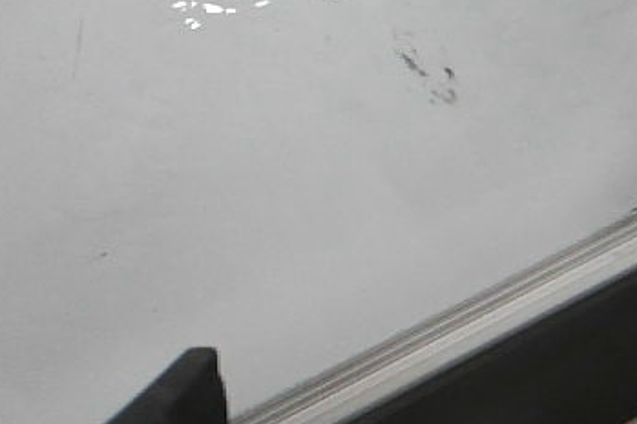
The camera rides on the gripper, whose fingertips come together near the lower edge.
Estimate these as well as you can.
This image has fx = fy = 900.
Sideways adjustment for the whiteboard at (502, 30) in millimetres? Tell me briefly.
Something like 23 millimetres right.
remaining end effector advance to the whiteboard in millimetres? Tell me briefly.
191 millimetres in the pointing direction.
